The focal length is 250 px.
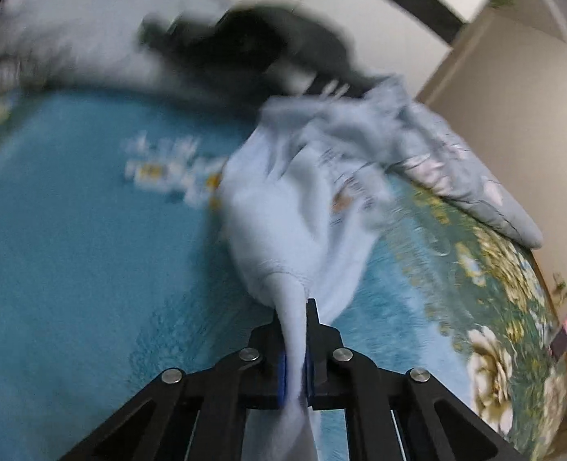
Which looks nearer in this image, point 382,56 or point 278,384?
point 278,384

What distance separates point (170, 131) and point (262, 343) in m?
0.26

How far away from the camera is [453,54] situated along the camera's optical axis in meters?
2.05

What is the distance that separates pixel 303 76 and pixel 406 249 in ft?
0.80

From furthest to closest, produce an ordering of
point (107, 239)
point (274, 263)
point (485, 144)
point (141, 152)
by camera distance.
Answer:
point (485, 144) > point (141, 152) > point (107, 239) > point (274, 263)

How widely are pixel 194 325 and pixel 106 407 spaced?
8.1 centimetres

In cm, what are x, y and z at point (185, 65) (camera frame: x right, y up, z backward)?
(-13.0, 21.8, -26.0)

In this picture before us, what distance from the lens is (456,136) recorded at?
959mm

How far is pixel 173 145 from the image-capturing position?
242 millimetres

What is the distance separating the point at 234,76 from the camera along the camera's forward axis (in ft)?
0.86

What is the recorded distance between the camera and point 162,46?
0.25 metres

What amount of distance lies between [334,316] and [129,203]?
0.612 feet

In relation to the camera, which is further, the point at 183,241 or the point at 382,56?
the point at 382,56

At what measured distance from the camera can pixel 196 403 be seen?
63mm

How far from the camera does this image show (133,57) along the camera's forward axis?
0.791 feet

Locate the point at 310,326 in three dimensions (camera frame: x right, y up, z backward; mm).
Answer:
(11, -40, -100)

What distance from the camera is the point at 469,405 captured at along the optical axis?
15.6 cm

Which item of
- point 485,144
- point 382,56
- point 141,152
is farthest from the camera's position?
point 485,144

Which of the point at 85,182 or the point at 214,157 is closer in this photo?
the point at 85,182

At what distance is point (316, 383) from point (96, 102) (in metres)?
0.38

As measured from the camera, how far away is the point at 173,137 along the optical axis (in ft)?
0.82

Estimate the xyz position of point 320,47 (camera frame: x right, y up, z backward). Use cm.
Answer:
(4.4, 22.8, -25.0)

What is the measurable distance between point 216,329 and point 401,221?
26.7cm
